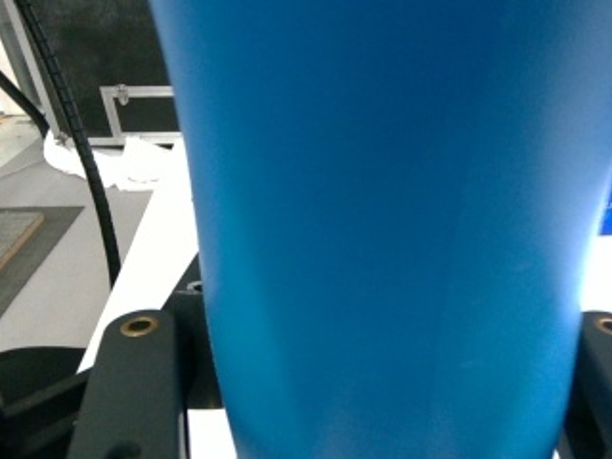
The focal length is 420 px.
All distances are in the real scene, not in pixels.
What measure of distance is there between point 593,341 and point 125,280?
0.258m

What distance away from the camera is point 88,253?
1426 mm

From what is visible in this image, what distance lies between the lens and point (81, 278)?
131.7 centimetres

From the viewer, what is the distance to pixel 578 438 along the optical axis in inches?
2.66

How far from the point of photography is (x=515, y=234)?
4.3 centimetres

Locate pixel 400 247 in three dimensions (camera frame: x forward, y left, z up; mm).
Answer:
(43, -10, -2)

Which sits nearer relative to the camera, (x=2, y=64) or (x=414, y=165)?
(x=414, y=165)

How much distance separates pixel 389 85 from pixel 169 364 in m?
0.054

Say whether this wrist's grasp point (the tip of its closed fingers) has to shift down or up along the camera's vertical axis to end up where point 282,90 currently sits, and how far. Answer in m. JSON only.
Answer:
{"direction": "up", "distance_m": 0.019}

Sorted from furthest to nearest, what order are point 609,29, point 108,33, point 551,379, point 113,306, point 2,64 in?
1. point 2,64
2. point 108,33
3. point 113,306
4. point 551,379
5. point 609,29

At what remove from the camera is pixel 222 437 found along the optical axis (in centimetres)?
18.2

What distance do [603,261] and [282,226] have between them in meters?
0.314

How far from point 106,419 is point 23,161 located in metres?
2.360

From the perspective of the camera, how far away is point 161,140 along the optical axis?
1837 millimetres

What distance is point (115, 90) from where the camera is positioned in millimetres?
1711

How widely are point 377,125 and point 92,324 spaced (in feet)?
4.296

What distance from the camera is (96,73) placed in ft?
5.502

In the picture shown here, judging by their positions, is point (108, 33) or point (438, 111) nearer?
point (438, 111)

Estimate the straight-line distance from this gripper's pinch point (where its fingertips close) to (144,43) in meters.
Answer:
1.782

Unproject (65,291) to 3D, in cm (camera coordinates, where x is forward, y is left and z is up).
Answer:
(126.7, 73.0, -18.9)

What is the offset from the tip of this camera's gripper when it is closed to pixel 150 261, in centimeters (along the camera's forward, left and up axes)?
(17.1, 11.6, -1.5)

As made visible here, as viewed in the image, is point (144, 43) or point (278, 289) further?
point (144, 43)

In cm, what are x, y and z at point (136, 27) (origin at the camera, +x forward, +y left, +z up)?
(157.6, 64.3, 76.7)

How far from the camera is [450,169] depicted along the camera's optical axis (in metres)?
0.039

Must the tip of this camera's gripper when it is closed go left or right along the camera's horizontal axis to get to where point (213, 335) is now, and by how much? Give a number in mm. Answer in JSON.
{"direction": "left", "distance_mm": 25}

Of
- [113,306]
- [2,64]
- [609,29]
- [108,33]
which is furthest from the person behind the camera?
[2,64]

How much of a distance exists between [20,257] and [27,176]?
2.041 feet
